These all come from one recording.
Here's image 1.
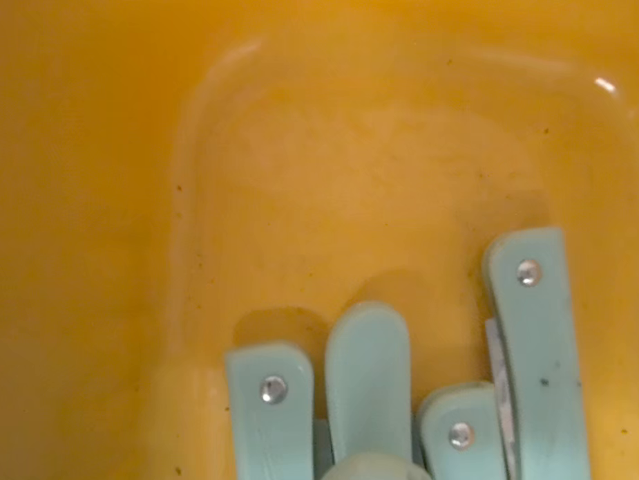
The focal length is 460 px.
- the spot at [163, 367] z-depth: 0.116 m
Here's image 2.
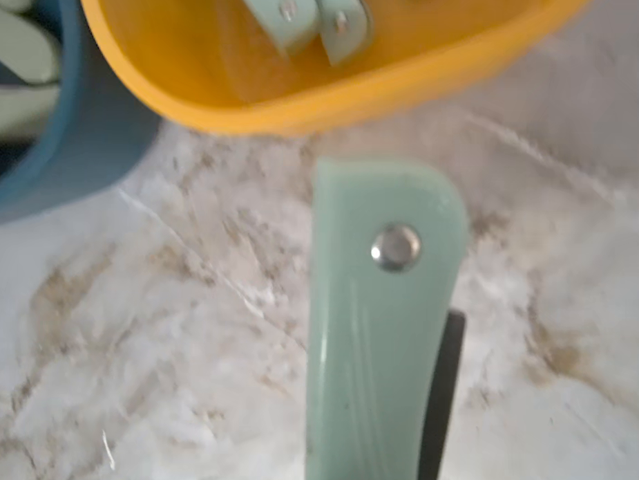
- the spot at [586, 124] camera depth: 0.176 m
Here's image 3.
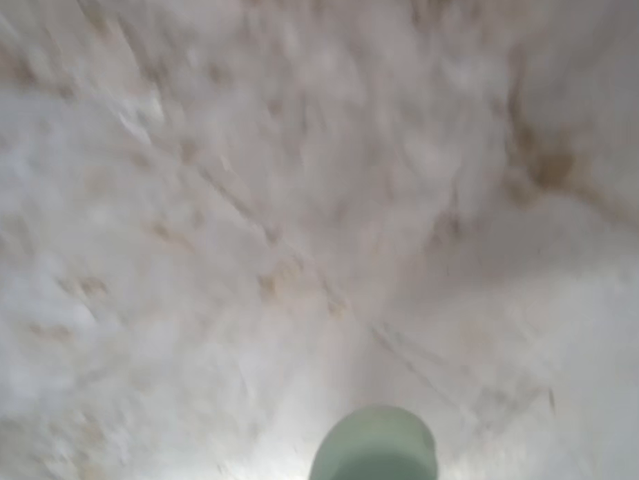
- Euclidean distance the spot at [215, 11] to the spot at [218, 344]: 0.098 m
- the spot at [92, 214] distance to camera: 0.162 m
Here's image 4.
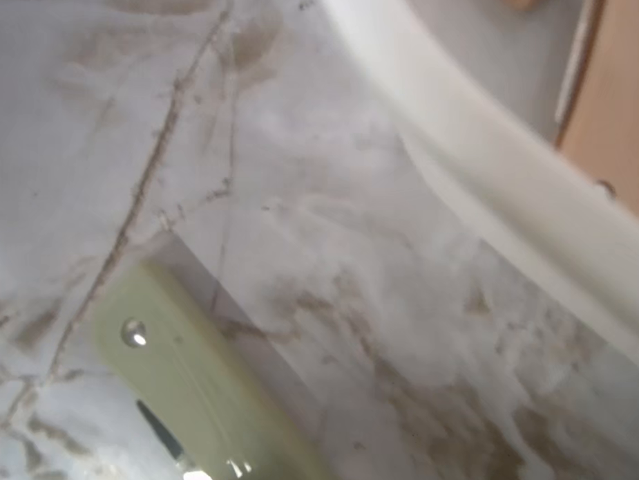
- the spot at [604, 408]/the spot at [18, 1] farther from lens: the spot at [18, 1]
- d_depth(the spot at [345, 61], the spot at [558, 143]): 0.023 m
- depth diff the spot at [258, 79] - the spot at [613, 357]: 0.022 m
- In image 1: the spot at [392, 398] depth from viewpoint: 0.110 m
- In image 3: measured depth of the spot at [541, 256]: 0.145 m
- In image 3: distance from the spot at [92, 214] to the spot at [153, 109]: 0.038 m
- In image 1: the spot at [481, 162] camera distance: 0.125 m
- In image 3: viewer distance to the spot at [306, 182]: 0.153 m
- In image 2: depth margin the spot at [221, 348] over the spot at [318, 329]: 0.144 m
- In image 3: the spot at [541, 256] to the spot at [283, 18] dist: 0.106 m
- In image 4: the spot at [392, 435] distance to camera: 0.096 m
